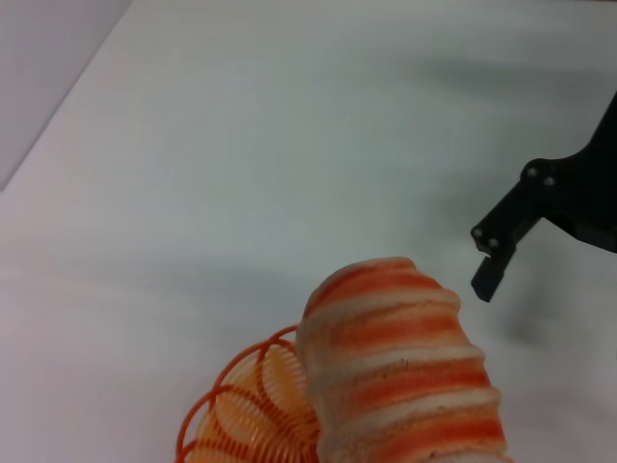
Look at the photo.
### Range to the point at [152, 307]?
~15.0 in.

### More than 40 in between the camera and the point at [374, 137]?
No.

### Which one's further back, the point at [565, 361] or the point at [286, 210]?
The point at [286, 210].

### Range to the point at [398, 151]?
~18.3 in.

### The point at [487, 154] — depth?
~18.0 in.

